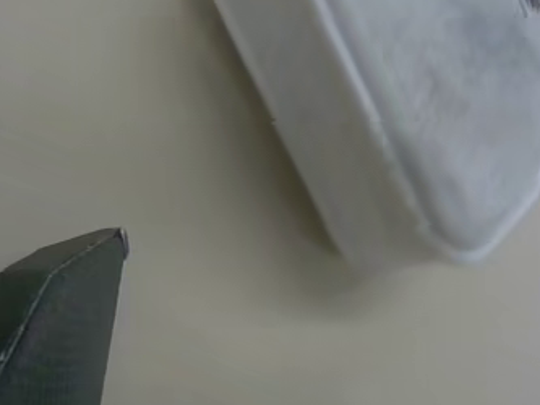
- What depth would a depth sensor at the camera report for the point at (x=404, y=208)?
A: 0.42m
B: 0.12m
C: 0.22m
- B
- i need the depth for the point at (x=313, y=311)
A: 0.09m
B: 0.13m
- B
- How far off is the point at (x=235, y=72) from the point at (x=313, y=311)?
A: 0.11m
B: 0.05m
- B
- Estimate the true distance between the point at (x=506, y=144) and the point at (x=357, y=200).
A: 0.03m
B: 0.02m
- A
